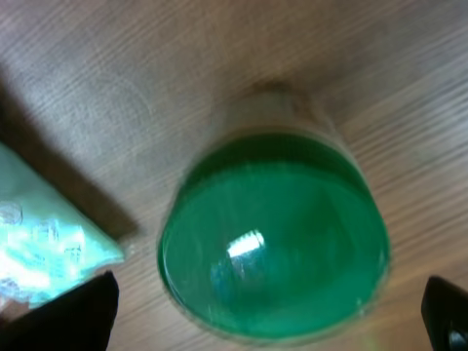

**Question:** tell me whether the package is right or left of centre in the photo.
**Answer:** Left.

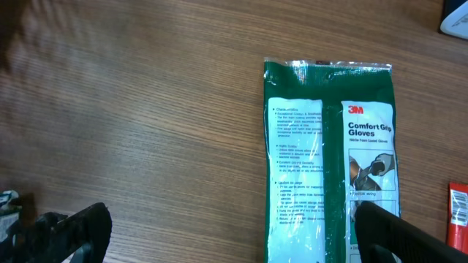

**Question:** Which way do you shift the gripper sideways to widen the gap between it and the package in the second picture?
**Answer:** Left.

